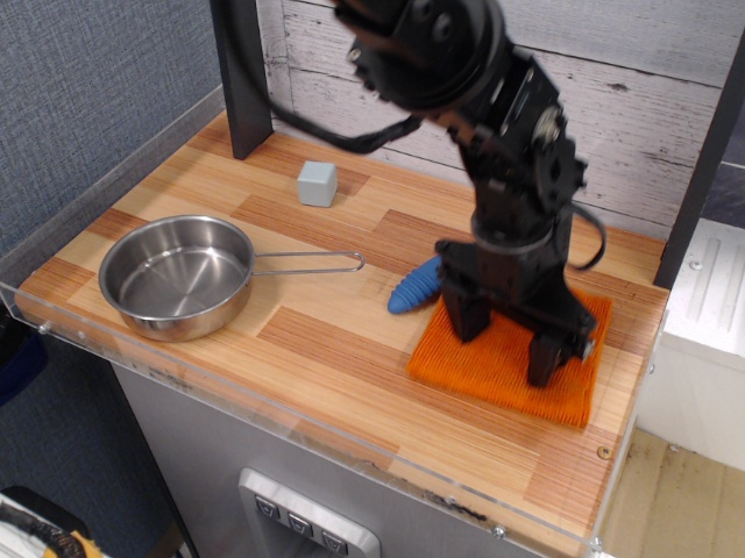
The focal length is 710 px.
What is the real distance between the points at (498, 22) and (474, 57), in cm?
1.4
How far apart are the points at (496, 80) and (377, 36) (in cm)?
6.5
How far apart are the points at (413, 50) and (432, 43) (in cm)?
0.9
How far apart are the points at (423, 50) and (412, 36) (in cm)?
0.8
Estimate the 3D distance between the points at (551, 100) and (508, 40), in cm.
4.0
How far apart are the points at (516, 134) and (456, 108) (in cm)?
3.6
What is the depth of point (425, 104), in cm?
23.8
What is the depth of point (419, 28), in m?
0.211
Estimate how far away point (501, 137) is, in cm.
27.2
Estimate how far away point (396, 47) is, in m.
0.215
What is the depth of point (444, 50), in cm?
22.4
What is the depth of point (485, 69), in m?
0.229
